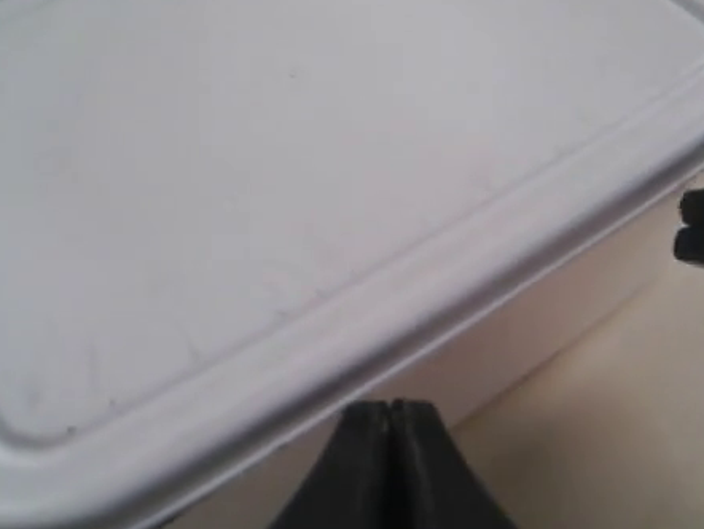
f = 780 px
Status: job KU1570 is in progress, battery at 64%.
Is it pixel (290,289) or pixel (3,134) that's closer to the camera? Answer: Pixel (290,289).
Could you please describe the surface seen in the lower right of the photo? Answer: A plain beige or tan surface.
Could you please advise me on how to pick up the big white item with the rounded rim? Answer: Grip it firmly by its raised rim and lift it slowly, keeping it level.
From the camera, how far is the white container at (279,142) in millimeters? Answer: ~145 mm.
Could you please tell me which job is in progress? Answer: The job in progress is KU1570.
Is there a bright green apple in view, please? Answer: No, there is no green apple in view.
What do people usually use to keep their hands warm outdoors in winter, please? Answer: Gloves or mittens.
